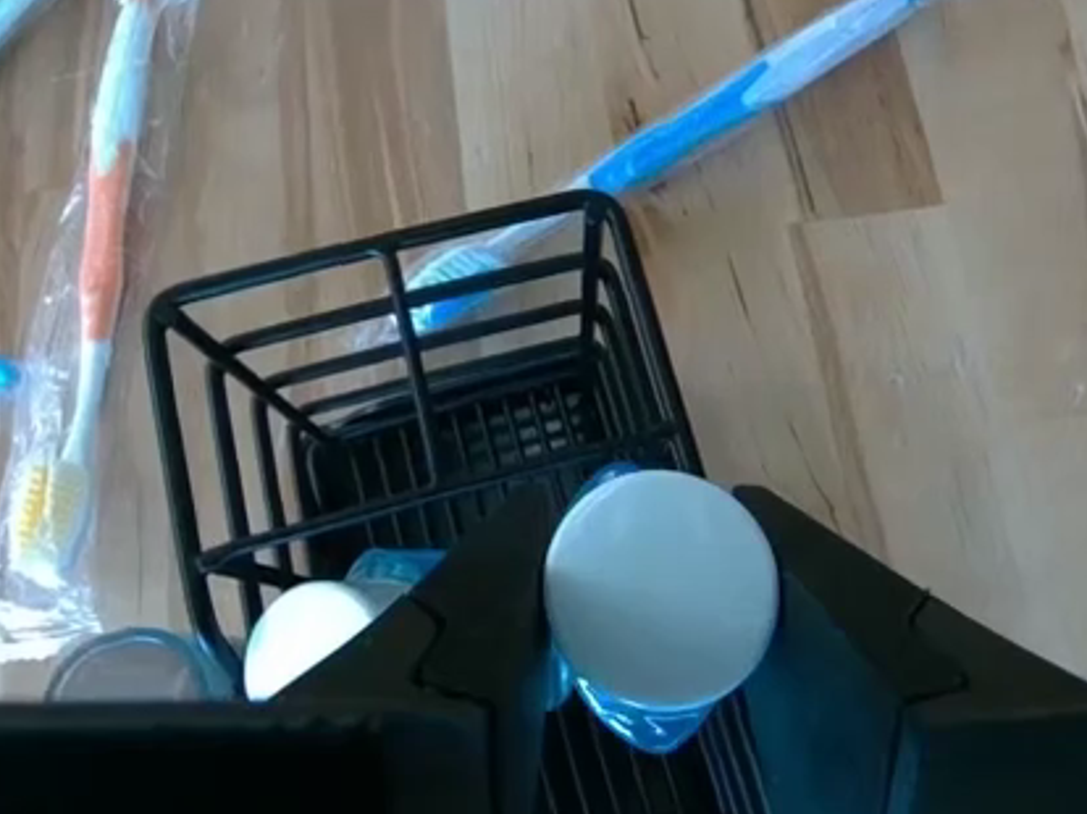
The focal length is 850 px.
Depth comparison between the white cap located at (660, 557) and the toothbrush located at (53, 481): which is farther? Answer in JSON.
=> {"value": "toothbrush"}
